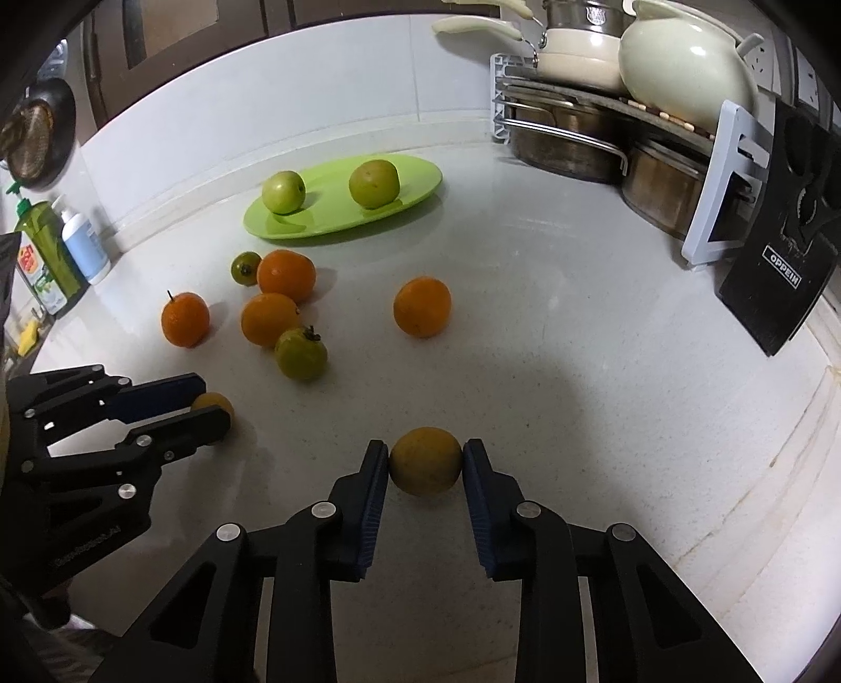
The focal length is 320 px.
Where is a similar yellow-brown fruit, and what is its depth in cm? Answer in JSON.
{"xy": [423, 459], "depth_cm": 11.0}
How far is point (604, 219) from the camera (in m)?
0.278
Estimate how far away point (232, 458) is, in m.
0.144
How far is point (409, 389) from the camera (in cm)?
16.5
